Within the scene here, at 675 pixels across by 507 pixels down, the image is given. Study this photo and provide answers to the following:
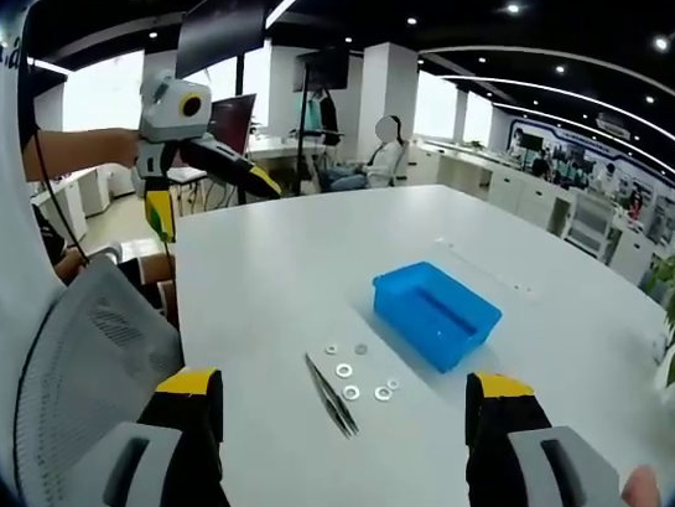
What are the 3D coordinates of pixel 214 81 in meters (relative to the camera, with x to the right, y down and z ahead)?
(-1.768, -2.442, 2.825)

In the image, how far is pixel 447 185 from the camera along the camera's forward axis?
9.709 feet

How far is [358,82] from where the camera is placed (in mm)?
3888

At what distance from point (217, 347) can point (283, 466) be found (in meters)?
0.180

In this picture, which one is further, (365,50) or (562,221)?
(365,50)

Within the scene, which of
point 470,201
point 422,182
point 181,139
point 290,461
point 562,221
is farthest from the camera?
point 422,182

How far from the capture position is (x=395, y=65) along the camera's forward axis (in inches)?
128.13

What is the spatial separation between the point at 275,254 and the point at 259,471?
0.411 metres

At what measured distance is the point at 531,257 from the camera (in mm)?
592

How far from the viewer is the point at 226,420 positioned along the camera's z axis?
0.217 metres

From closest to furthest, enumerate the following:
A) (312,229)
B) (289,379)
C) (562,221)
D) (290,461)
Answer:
1. (290,461)
2. (289,379)
3. (312,229)
4. (562,221)

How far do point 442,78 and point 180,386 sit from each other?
6.038 metres

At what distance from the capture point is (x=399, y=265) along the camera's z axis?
0.518m

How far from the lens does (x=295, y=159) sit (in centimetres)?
250.0

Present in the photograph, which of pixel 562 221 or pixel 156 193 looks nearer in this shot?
pixel 156 193

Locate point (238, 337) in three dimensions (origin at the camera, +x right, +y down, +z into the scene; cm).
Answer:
(-13.6, 11.4, 32.5)

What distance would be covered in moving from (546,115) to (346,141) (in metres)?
4.872

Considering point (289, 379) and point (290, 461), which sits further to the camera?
point (289, 379)

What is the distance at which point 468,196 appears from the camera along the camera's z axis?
1.085m

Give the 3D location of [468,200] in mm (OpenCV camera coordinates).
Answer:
(579, -238, 1038)

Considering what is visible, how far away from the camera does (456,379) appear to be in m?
0.279

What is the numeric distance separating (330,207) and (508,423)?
2.490 ft

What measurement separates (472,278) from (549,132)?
262.36 inches
